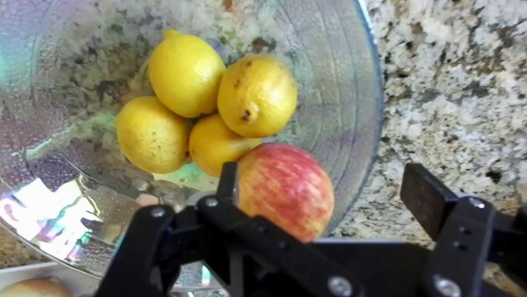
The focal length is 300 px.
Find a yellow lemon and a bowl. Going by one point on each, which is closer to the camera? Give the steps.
Yellow lemon: at (257, 94), depth ≈ 19.6 cm
Bowl: at (77, 44), depth ≈ 26.4 cm
Compare the depths: 19.6 < 26.4
Closer: yellow lemon
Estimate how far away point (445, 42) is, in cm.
25.9
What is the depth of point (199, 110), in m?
0.235
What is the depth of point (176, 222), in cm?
10.9
